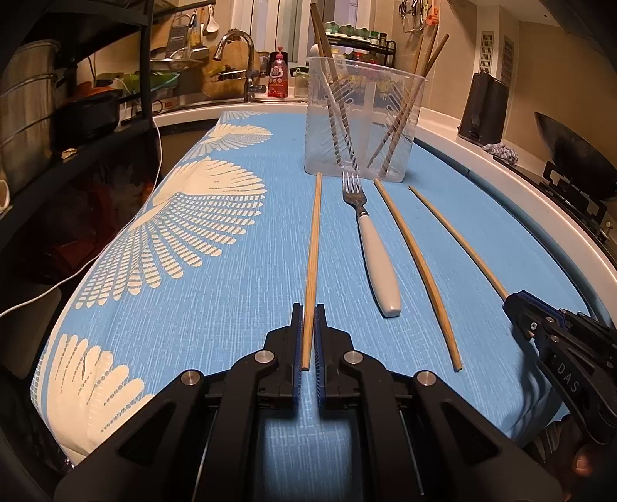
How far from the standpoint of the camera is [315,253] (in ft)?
0.581

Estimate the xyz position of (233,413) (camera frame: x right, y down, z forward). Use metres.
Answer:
(-0.020, 0.043, 0.051)

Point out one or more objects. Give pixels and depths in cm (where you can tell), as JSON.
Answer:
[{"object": "clear plastic cup", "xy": [363, 124]}, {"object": "white-handled fork", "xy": [376, 247], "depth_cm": 17.0}, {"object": "free chopstick", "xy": [418, 267], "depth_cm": 16.8}, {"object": "sink tap", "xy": [250, 69], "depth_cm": 85.3}, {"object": "blue cloth", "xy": [239, 309], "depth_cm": 13.3}, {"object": "white cable", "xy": [49, 290]}]

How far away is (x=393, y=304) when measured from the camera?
0.432ft

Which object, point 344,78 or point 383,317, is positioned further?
point 344,78

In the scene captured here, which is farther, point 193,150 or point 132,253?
point 193,150

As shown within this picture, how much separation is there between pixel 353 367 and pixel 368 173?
28.1cm

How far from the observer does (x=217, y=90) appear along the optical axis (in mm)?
929

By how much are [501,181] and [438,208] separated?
8.11 inches

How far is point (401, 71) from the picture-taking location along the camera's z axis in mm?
208

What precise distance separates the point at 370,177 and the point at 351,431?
0.295 meters

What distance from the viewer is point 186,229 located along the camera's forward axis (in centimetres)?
18.6

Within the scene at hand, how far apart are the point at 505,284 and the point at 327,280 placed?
0.548 ft

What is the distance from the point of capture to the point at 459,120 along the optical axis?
0.787 metres

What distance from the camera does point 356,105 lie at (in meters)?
0.245

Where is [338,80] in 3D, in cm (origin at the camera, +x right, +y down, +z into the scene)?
(3.4, -19.8, 22.3)

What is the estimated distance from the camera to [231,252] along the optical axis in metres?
0.171

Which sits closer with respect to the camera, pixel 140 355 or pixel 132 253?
pixel 140 355
